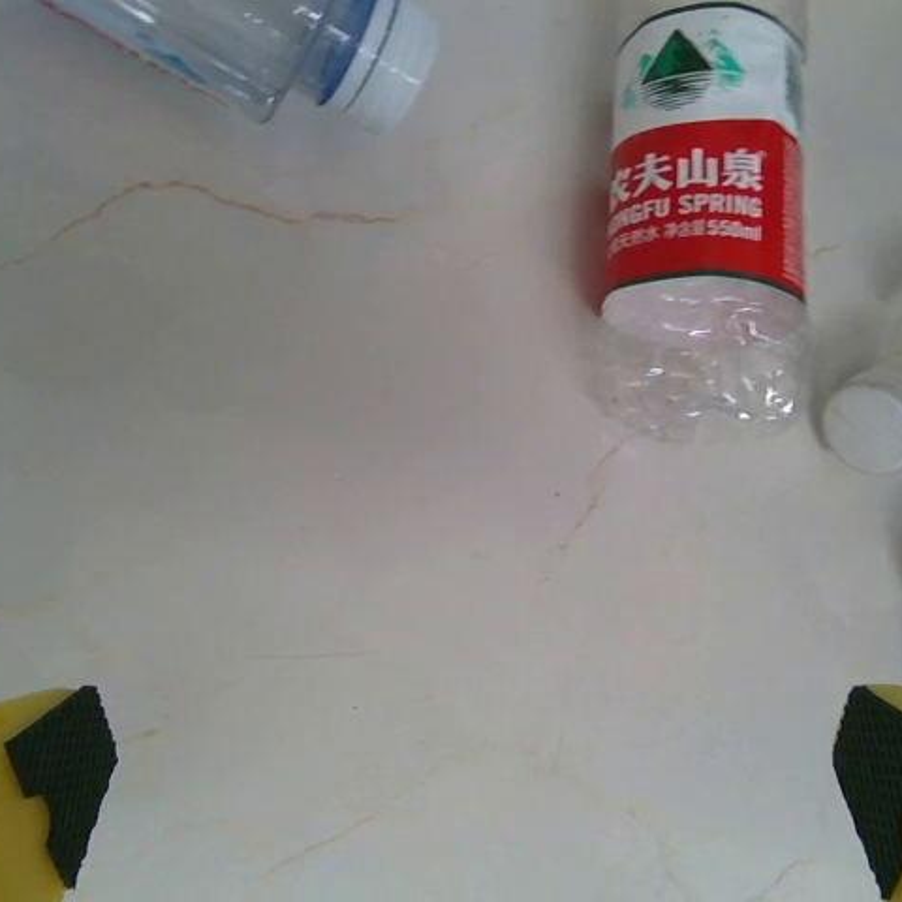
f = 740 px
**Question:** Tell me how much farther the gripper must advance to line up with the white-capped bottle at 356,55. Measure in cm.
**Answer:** 12.5

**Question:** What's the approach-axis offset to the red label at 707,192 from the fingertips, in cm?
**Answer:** 15.7

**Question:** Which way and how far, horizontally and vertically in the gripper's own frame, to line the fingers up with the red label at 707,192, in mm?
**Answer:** right 71; up 47

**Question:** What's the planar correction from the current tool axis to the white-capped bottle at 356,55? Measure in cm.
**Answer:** left 2.6; up 8.1

